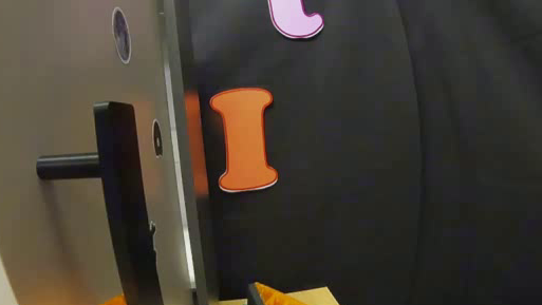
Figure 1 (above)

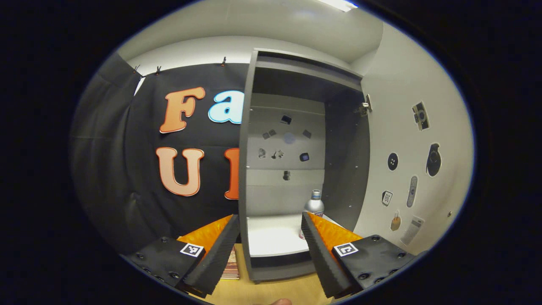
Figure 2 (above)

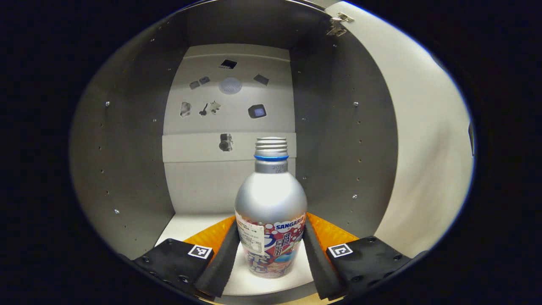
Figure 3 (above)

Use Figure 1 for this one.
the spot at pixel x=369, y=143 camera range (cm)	79.3
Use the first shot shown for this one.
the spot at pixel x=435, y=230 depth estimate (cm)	82.6
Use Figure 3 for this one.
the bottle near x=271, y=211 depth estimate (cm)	8.6
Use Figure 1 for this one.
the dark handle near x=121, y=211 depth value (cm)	8.9
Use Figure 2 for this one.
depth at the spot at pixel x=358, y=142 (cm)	37.4
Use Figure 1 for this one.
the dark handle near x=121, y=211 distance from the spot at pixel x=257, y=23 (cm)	70.9
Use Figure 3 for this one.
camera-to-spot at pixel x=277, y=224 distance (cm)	8.5
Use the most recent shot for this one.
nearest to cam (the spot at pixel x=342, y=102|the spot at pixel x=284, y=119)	spot at pixel x=342, y=102
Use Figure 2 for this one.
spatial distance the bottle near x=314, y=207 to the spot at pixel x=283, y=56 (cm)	49.9
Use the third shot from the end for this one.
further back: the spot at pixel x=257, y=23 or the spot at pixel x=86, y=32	spot at pixel x=257, y=23
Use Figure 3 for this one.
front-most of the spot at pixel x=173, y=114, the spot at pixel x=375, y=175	spot at pixel x=375, y=175
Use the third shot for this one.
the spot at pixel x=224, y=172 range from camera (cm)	28.3
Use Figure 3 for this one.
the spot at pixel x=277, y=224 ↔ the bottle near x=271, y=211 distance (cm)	1.3
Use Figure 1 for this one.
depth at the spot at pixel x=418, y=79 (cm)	82.9
